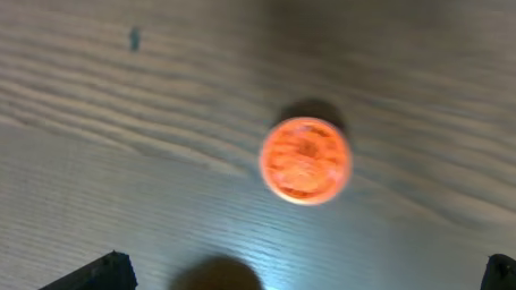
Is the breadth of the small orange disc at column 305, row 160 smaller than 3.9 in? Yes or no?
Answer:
Yes
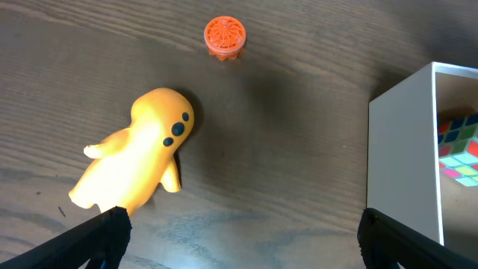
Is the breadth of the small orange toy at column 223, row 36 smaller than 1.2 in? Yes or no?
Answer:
No
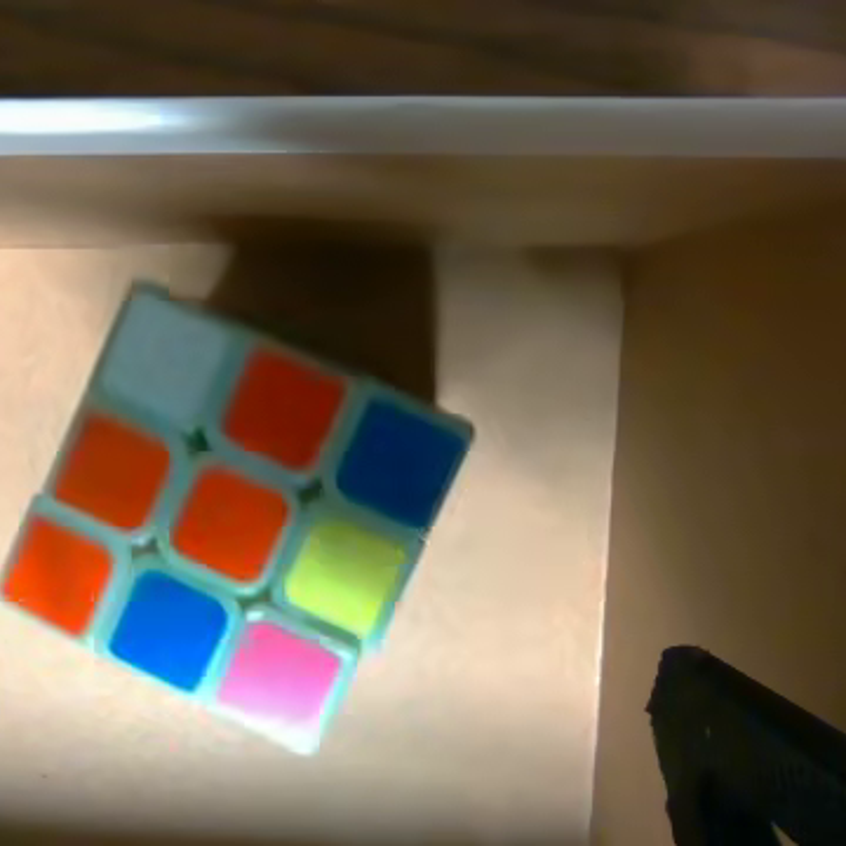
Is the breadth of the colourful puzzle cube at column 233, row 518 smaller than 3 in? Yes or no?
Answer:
Yes
